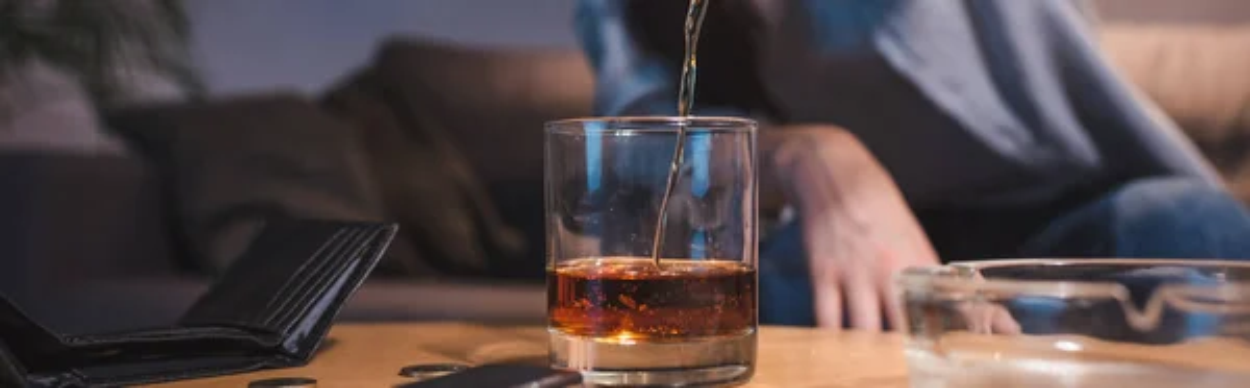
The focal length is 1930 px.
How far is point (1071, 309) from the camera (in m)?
0.670
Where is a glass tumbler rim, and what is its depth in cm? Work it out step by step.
Location: (651, 126)
Endpoints: (546, 126), (757, 124)
Apparent span = sqrt((757 - 546)^2 + (126 - 124)^2) = 211 px
True span: about 8.2 cm
Depth = focal length * true span / apparent span = 1930 * 8.2 / 211 = 75.0 cm
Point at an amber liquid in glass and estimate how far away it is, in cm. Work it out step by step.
Location: (653, 299)
Endpoints: (548, 297), (755, 299)
Apparent span = sqrt((755 - 548)^2 + (299 - 297)^2) = 207 px
True span: about 7.8 cm
Depth = focal length * true span / apparent span = 1930 * 7.8 / 207 = 72.7 cm
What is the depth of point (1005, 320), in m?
0.672
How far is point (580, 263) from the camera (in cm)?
74.8
